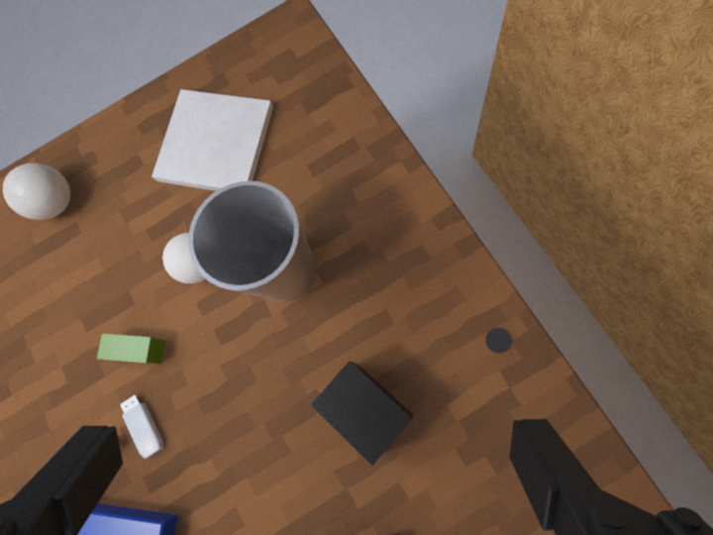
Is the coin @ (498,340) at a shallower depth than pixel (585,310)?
Yes.
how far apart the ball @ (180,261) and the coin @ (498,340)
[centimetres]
25.9 centimetres.
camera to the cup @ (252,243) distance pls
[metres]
0.379 metres.
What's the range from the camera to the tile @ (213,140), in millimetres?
436 millimetres.
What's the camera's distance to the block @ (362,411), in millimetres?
322 millimetres.
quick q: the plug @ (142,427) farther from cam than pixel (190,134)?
No.
